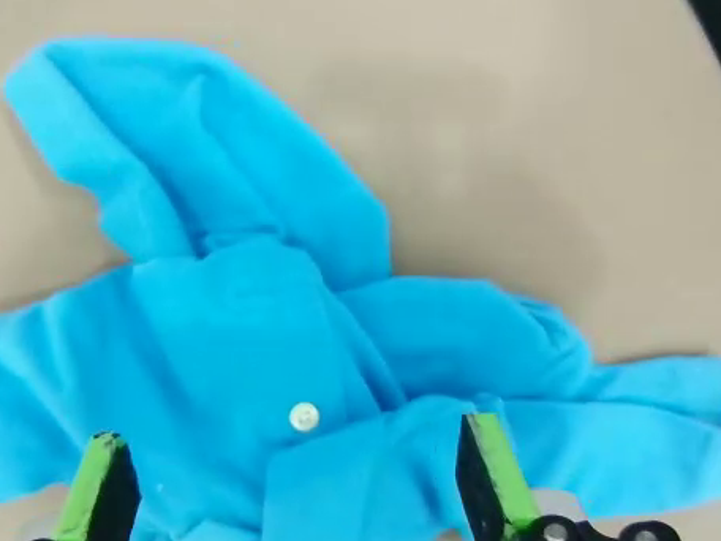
What's the camera depth reading for the button at pixel (305, 419)?
A) 23.6 centimetres
B) 11.0 centimetres
A)
What is the distance between the camera and the spot at (710, 204)?
A) 11.8 centimetres
B) 24.6 centimetres
C) 2.7 centimetres
D) 5.6 centimetres
B)
The button at pixel (305, 419) from the spot at (585, 103), distance?
A) 10.3 centimetres
B) 19.0 centimetres
B)
What depth does the camera see the spot at (685, 154) at?
A) 37.1 centimetres
B) 24.5 centimetres
B)
Measure how far the spot at (67, 389) and the spot at (173, 340) are from each other.
A) 5.2 centimetres
B) 9.5 centimetres
A)
